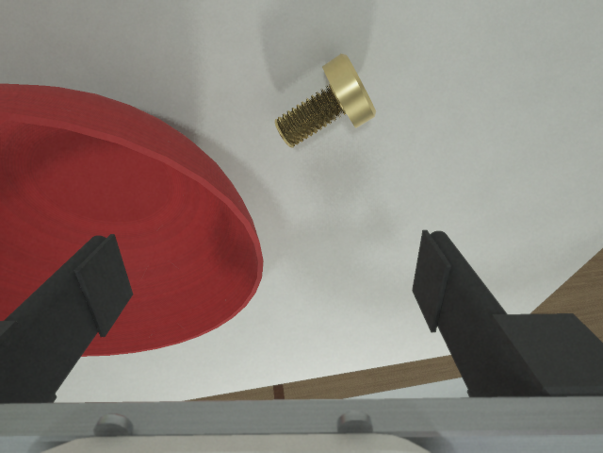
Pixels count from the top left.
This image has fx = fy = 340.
how much further back is the bowl seen at x=126, y=198 compared to the bolt seen at x=328, y=104 Answer: Approximately 5.1 cm.
distance from camera to the spot at x=313, y=315? Answer: Approximately 43.2 cm.
Work out how far the bolt seen at x=328, y=104 is from the bowl seen at x=126, y=198. Answer: Approximately 15.3 cm.
Is the camera more than 100 cm away from the spot at x=423, y=355? Answer: No.
Give me the depth of the spot at x=148, y=210. Answer: Approximately 25.1 cm.
